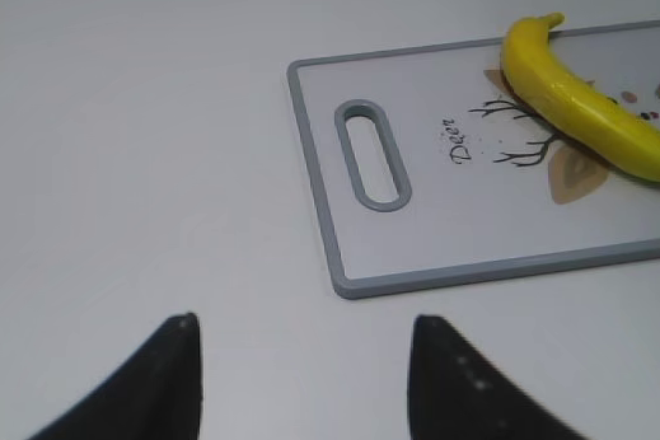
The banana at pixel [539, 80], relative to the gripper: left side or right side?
right

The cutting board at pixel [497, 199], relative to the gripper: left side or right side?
right

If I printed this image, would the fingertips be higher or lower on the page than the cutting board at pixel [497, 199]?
lower

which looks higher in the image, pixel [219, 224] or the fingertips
pixel [219, 224]

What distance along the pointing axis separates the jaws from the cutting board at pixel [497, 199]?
29.7 cm

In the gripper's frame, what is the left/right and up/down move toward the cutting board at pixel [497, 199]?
right 13.5 cm / down 7.9 cm

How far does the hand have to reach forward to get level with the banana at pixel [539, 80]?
35.4 cm

